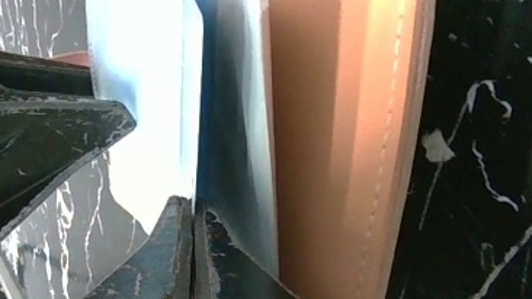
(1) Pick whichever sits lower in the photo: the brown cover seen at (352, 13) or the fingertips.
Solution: the fingertips
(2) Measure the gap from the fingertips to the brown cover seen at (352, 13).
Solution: 6.6 centimetres
